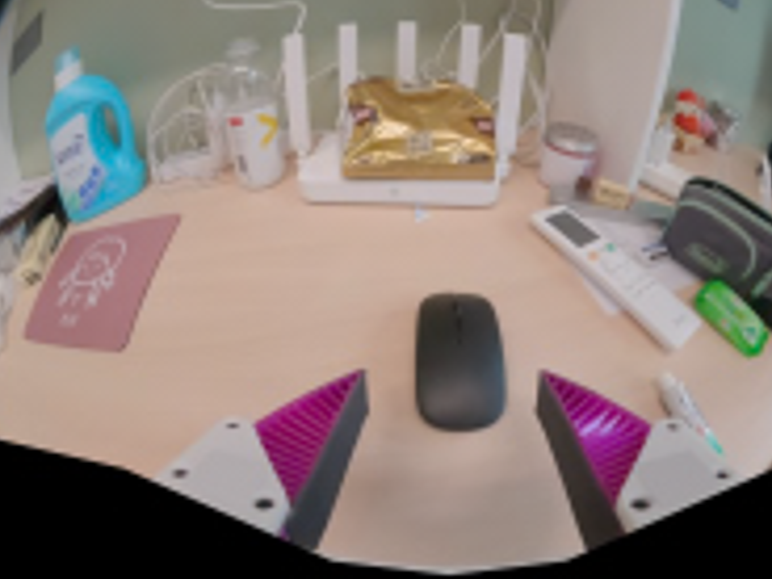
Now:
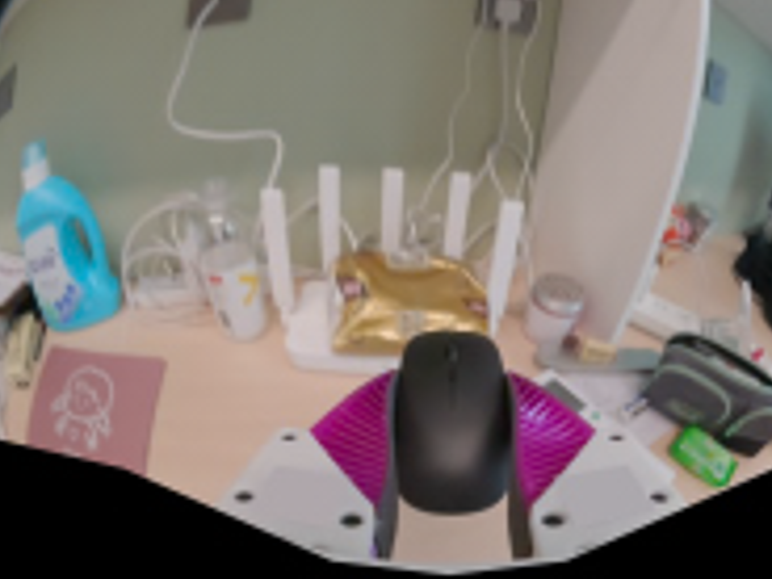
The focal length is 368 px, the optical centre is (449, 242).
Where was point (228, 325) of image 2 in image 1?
[245, 170]
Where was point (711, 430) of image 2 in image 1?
[737, 287]
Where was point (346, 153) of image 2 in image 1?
[364, 17]
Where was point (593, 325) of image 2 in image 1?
[607, 171]
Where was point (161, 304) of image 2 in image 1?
[184, 173]
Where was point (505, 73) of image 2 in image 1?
out of view
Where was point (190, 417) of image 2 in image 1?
[197, 254]
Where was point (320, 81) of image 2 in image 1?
out of view
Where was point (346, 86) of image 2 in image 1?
out of view
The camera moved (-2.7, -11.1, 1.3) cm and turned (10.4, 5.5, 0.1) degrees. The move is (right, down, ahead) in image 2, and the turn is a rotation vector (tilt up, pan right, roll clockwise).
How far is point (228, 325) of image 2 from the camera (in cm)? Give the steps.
Same point in image 1: (245, 170)
Lens distortion: too large to triangulate
Depth ≈ 35.6 cm
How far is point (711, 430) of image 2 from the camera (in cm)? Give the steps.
Same point in image 1: (737, 287)
Lens distortion: too large to triangulate
Depth ≈ 28.1 cm
